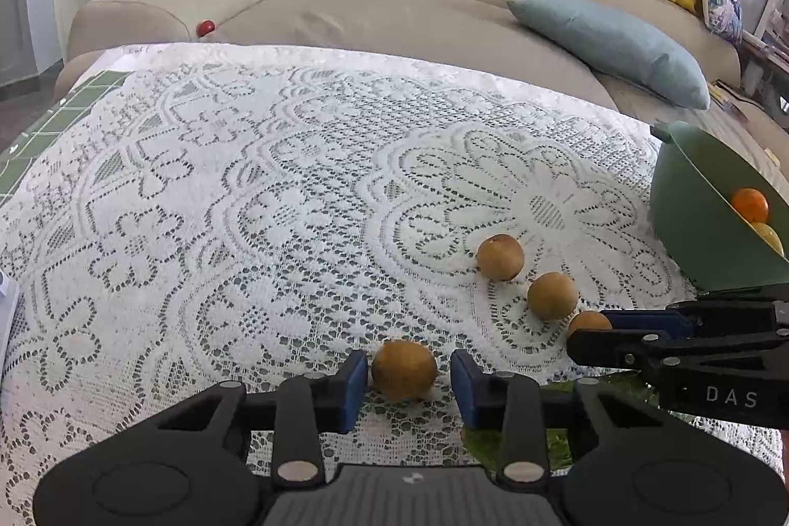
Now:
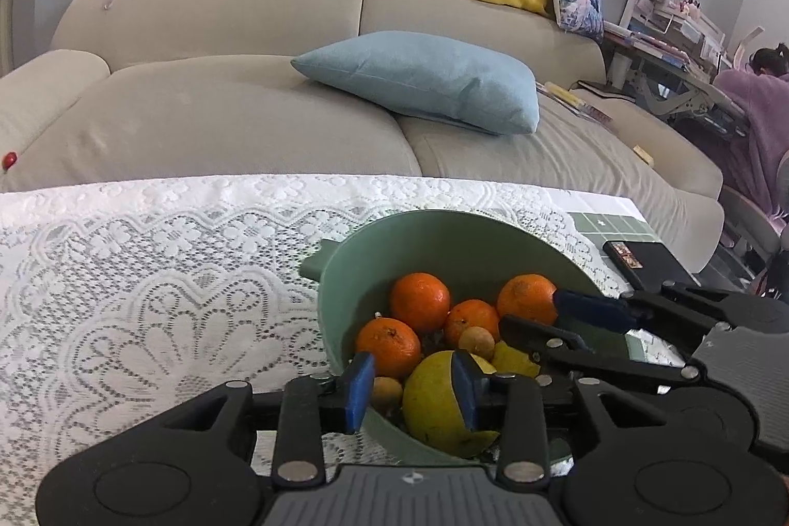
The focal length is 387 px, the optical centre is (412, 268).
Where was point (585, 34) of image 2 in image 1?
[727, 38]
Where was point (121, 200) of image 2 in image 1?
[391, 65]
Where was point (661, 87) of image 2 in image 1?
[783, 101]
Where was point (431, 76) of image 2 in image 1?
[630, 43]
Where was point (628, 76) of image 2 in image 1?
[758, 86]
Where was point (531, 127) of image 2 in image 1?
[706, 105]
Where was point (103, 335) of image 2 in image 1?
[430, 154]
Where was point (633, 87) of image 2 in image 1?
[762, 97]
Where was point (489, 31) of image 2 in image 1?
[648, 18]
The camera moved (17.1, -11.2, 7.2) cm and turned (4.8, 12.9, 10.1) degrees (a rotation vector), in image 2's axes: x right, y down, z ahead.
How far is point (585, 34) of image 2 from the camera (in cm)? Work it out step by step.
Match in image 1: (727, 38)
Lens distortion: too large to triangulate
Depth by eye ≈ 116.2 cm
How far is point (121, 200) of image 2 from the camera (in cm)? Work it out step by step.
Match in image 1: (391, 65)
Lens distortion: too large to triangulate
Depth by eye ≈ 33.6 cm
